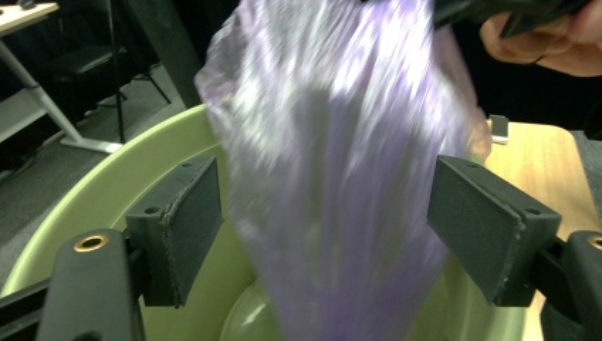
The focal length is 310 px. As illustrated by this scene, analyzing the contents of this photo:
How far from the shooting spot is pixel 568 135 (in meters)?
0.409

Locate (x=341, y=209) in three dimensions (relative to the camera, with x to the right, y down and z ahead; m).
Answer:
(0.016, 0.015, 0.115)

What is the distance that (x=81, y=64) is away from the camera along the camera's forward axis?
1.572m

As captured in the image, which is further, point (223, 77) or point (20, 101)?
point (20, 101)

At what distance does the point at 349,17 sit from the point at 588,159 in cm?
151.6

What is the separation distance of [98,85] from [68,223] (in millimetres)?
2253

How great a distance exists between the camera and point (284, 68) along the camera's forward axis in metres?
0.135

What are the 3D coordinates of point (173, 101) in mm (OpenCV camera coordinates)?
(-819, -445, 1999)

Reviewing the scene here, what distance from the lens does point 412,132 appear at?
0.354 ft

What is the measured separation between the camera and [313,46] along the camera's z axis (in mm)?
135

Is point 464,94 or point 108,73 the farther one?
point 108,73

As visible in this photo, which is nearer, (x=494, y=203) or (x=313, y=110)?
(x=494, y=203)

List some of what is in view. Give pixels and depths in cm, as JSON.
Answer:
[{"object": "bag", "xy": [334, 176], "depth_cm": 11.3}, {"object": "bucket", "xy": [107, 192], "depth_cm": 18.1}]

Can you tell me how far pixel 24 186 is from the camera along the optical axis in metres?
1.613

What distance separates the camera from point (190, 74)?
1.438m

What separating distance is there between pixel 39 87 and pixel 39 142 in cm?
39.4

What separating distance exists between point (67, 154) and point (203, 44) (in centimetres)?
110.1

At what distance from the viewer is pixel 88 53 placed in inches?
66.90
